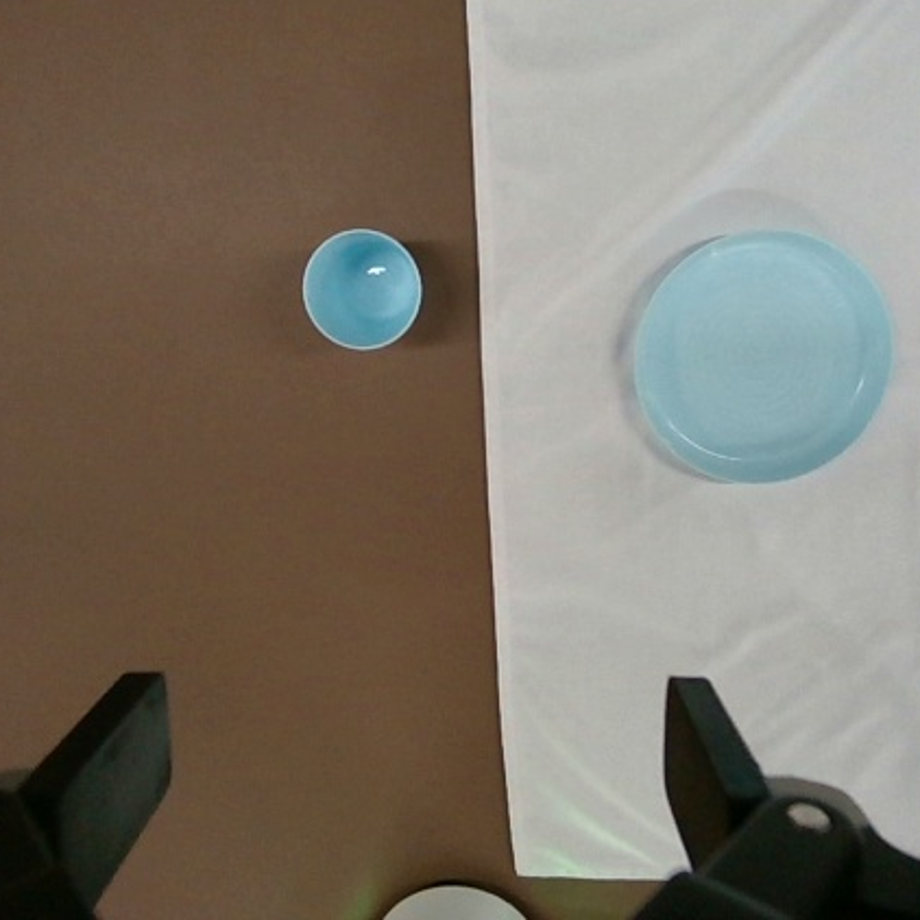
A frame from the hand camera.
(1) Is the blue plate small enough across to fit a 0.34m opening? Return JSON.
Solution: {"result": true}
(2) Along the viewing direction, how far away is the blue plate? Measure in m. Return JSON.
Solution: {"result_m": 0.621}
